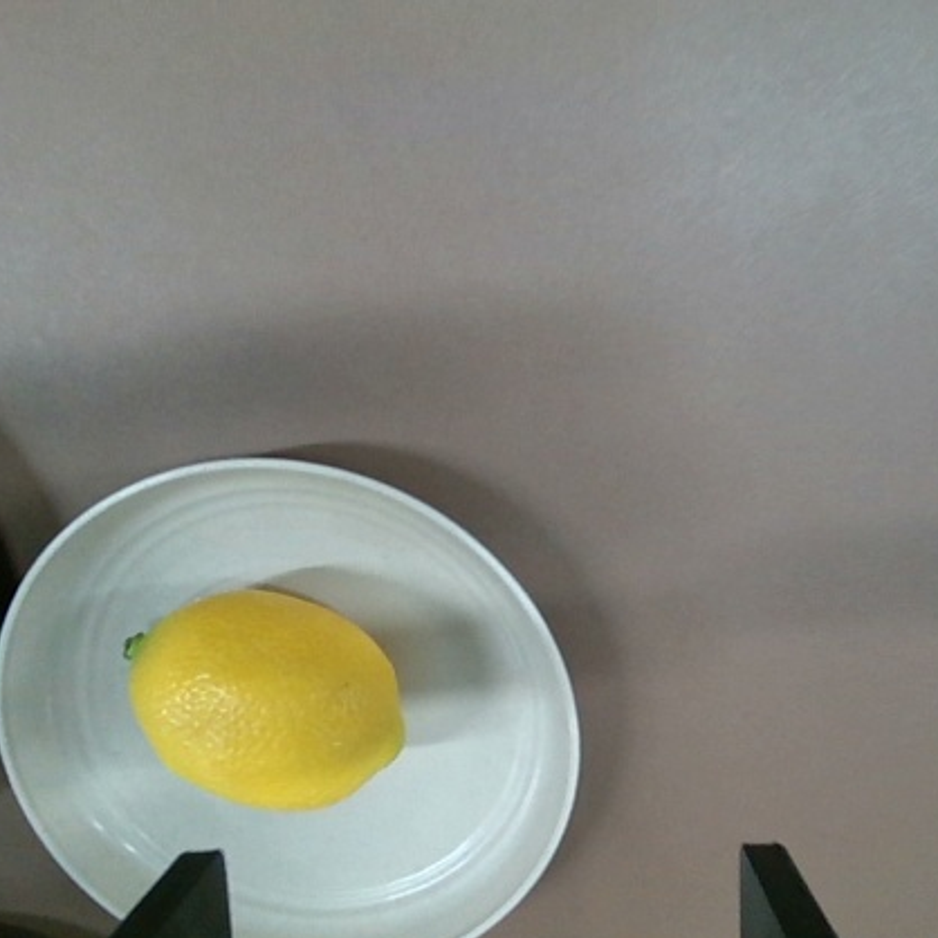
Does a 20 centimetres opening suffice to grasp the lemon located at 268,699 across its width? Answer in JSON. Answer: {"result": true}
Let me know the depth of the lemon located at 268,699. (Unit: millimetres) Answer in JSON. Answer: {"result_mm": 240}
